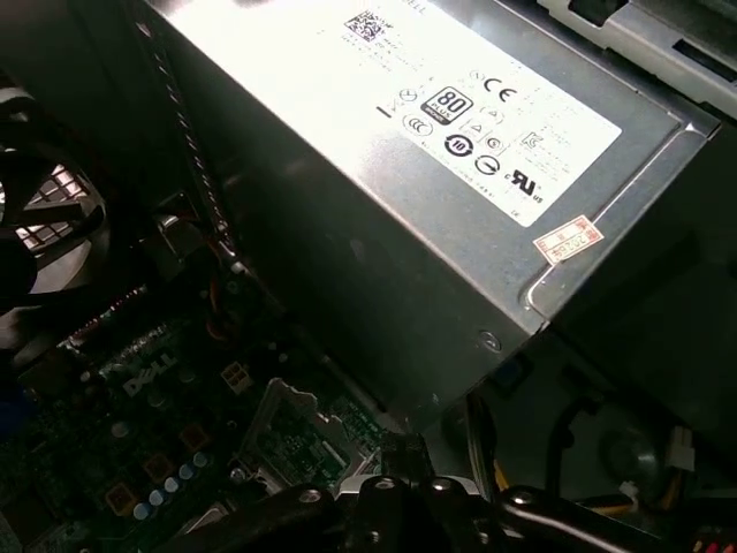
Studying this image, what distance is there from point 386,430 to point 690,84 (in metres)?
0.175

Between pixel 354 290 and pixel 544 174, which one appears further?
pixel 354 290

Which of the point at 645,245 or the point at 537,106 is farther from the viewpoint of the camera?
the point at 645,245

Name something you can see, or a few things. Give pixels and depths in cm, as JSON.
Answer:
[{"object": "grey power supply box", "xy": [438, 174], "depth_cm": 10.3}]

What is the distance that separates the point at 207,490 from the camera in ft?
0.643

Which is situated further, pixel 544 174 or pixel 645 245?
pixel 645 245

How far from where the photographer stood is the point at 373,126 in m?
0.108

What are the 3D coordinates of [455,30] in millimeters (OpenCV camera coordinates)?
(24, -70, 124)

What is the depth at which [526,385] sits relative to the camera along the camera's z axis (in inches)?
9.27

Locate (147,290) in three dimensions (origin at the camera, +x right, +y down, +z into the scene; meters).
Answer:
(-0.108, 0.003, 0.224)

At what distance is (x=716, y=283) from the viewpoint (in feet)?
0.521

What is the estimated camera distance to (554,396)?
0.768 ft

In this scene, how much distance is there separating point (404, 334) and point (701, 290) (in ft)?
0.377

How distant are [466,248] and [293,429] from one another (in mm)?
148

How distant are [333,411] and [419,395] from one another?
0.064m

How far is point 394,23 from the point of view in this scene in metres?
0.124

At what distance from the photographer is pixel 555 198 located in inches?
4.01

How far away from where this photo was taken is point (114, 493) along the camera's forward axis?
0.190m
